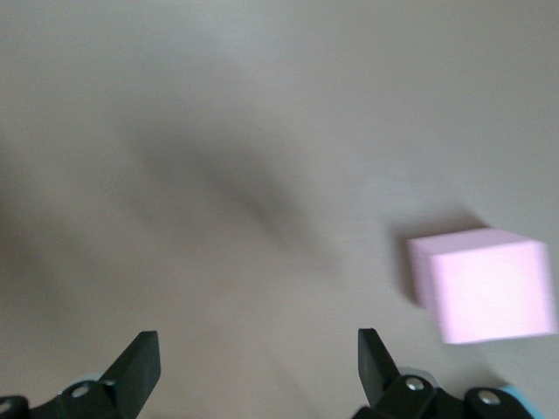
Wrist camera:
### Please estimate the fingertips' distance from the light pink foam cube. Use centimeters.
about 14.5 cm

